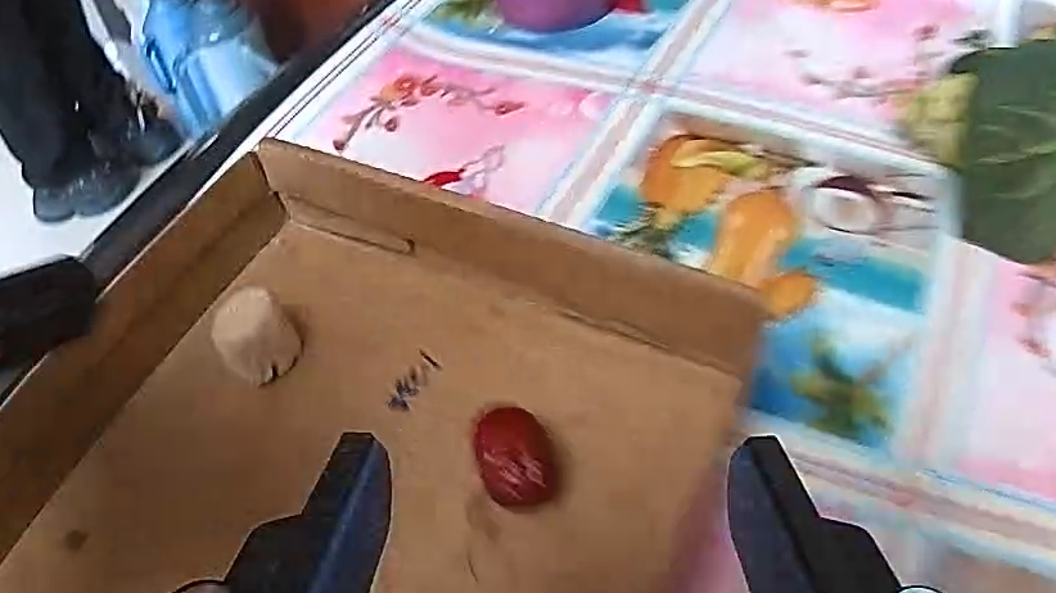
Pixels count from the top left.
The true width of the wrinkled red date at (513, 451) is 0.02 m.
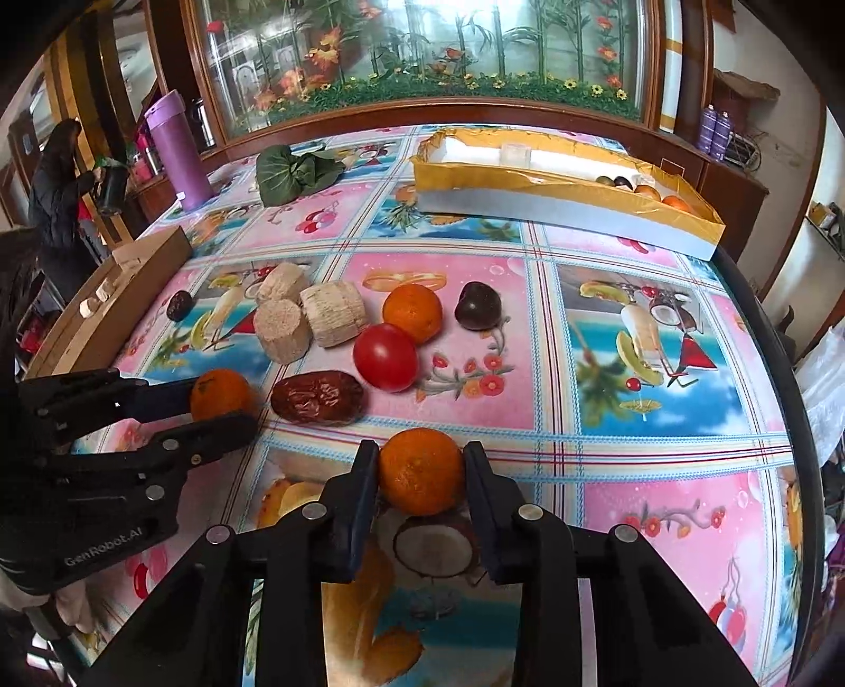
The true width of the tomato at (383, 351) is 0.03 m.
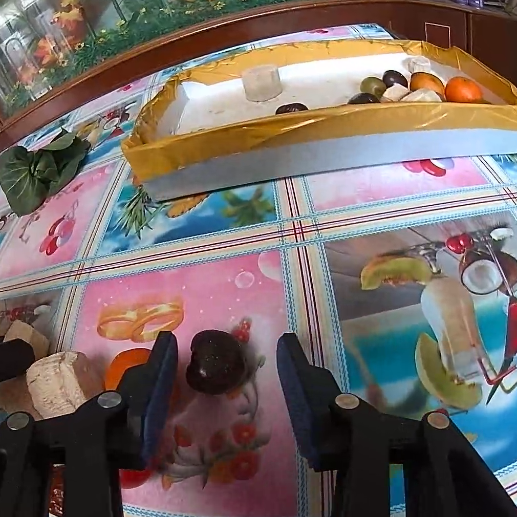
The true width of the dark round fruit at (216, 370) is 0.02 m.
